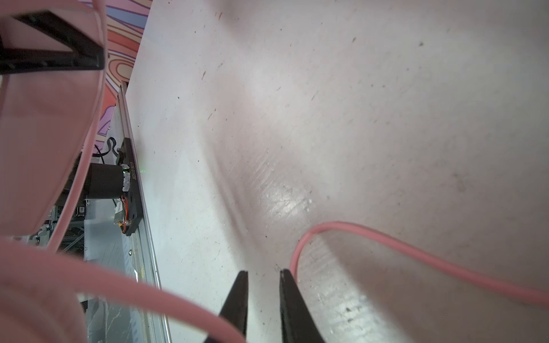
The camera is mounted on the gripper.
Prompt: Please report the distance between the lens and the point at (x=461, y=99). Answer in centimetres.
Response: 8.4 cm

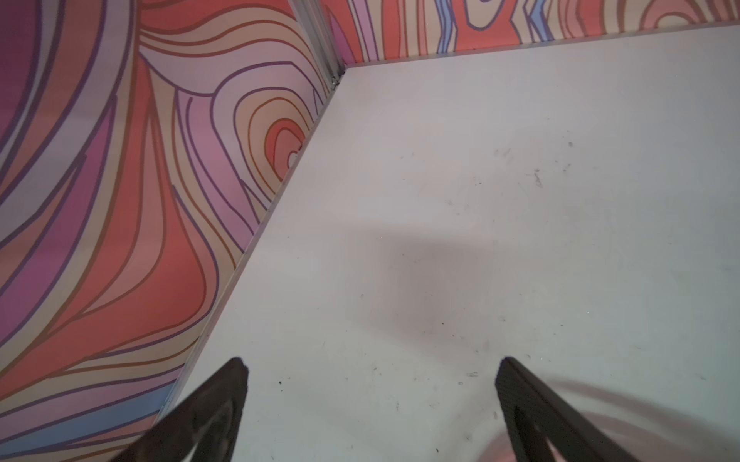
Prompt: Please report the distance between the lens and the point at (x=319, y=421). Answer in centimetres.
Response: 21.9 cm

